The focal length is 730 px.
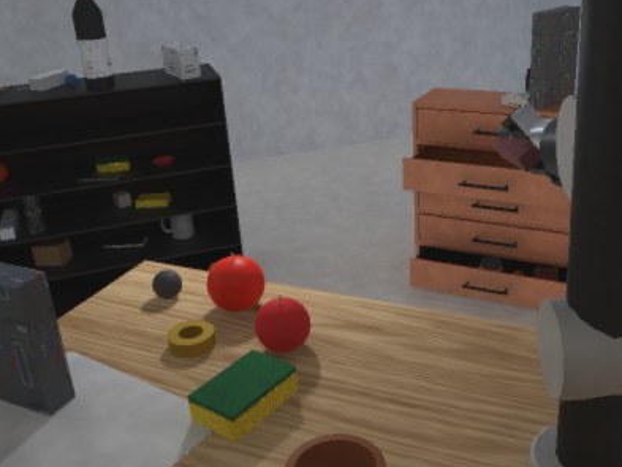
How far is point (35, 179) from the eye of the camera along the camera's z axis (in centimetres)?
250.7

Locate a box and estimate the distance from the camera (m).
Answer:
(18, 334), 0.818 m

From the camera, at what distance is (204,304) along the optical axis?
1.06 m

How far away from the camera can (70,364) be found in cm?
94.9

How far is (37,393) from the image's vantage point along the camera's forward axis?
846 mm

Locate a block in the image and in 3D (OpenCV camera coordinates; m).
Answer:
(518, 152), at (0.250, -0.097, 0.867)

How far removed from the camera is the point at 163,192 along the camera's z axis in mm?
2737

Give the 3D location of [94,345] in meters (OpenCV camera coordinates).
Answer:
(-0.285, 0.148, 0.987)

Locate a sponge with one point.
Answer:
[242, 394]

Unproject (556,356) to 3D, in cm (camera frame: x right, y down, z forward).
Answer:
(20.5, 10.3, 60.1)

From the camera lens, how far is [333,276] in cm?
267.8

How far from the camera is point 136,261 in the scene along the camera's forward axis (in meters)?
2.56

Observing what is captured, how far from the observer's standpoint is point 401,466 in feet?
2.40
